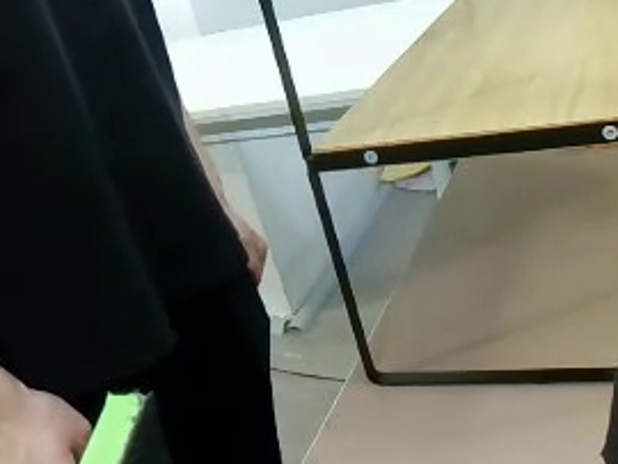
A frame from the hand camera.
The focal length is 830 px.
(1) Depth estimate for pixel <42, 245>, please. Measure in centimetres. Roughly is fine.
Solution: 62 cm
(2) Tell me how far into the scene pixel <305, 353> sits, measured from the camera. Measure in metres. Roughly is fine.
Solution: 2.17 m
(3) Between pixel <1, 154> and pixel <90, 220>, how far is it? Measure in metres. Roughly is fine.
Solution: 0.09 m
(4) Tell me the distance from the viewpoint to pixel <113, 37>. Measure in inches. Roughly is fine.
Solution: 27 in
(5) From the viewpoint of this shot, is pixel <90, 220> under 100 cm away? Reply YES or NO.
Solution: YES
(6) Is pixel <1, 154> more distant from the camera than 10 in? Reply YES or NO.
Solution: YES
